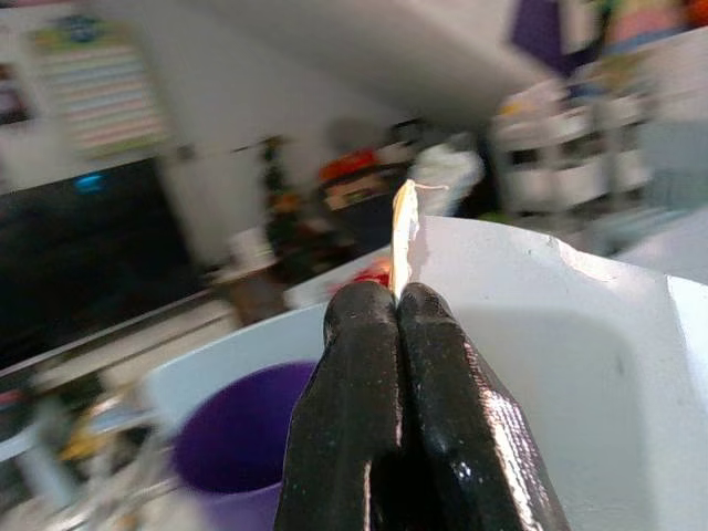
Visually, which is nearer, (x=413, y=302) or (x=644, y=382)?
(x=413, y=302)

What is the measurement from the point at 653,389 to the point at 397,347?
0.265 feet

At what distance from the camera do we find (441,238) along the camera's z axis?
0.135 metres

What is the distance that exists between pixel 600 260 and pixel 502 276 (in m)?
0.030

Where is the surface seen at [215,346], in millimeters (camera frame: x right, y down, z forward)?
(-259, 151, 822)

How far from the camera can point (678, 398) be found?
0.110 m

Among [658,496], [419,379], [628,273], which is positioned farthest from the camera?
[628,273]

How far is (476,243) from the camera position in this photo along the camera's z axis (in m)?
0.133

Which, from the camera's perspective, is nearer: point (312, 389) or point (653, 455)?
point (312, 389)

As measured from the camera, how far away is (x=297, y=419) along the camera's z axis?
0.201 ft

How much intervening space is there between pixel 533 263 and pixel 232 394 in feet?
2.338

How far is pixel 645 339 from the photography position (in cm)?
11.7

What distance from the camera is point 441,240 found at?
0.134 meters

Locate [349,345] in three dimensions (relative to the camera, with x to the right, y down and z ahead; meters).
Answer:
(-0.001, 0.012, 0.067)

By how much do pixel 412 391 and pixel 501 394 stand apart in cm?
1.2

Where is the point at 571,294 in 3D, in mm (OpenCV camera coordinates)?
(59, 8, 123)

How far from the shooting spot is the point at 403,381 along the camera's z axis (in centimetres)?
6.3

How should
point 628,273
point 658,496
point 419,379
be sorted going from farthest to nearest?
point 628,273 → point 658,496 → point 419,379

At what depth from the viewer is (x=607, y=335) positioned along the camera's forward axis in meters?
0.117

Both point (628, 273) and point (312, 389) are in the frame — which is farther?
point (628, 273)

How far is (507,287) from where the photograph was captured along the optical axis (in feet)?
0.409

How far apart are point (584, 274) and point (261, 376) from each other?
71.1 centimetres
